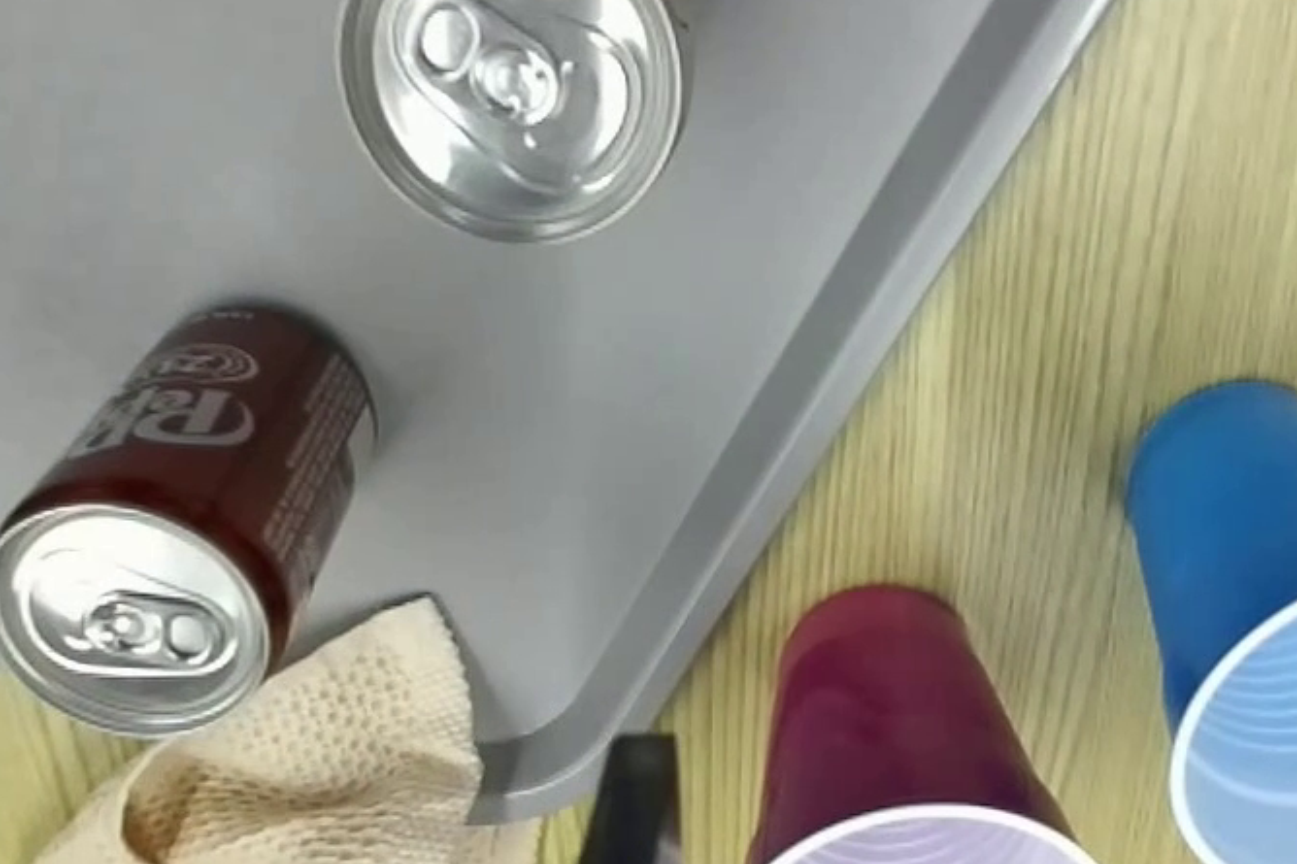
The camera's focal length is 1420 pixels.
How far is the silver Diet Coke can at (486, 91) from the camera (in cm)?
22.4
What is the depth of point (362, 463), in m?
0.354
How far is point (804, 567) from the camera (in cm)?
40.0
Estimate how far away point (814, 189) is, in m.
0.340
